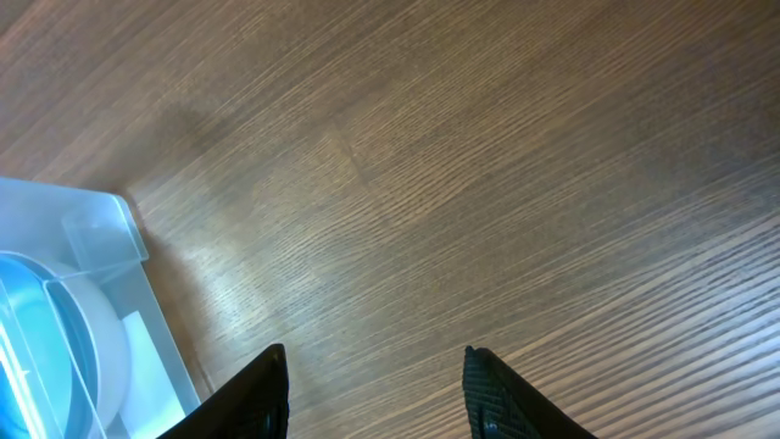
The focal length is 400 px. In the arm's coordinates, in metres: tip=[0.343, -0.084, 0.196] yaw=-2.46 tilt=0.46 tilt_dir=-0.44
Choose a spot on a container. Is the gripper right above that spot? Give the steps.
Container: pixel (95, 383)
Going straight down, the gripper lands at: (445, 259)
Offset right in the picture ≈ -0.260 m
Offset up in the picture ≈ -0.097 m
Picture right, in the arm's axes = (cos(yaw), sin(yaw)) = (cos(-2.46), sin(-2.46)) = (-0.777, -0.630)
Picture up, in the arm's axes = (-sin(yaw), cos(yaw)) = (0.630, -0.777)
Move = offset right * picture right + offset up * picture up = -0.260 * (-0.777, -0.630) + (-0.097) * (0.630, -0.777) = (0.141, 0.239) m
Goal = tip + move = (0.343, -0.084) + (0.141, 0.239) = (0.484, 0.155) m
Length of the move = sqrt(0.141^2 + 0.239^2) = 0.277 m
Lined up (within 0.02 m)? 0.277 >= 0.02, so no
